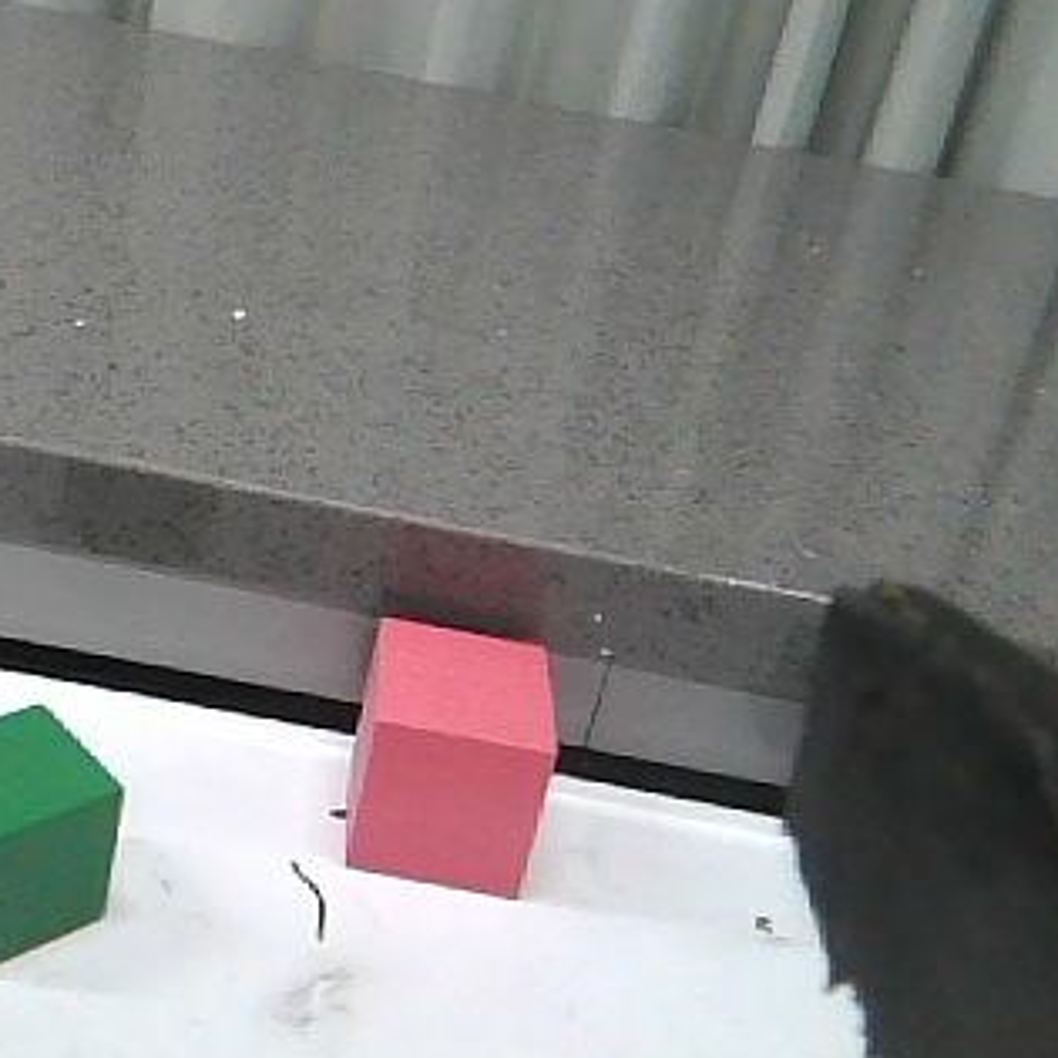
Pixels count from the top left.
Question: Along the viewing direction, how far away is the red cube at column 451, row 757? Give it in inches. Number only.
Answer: 20.8

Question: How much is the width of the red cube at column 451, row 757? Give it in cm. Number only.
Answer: 6.2

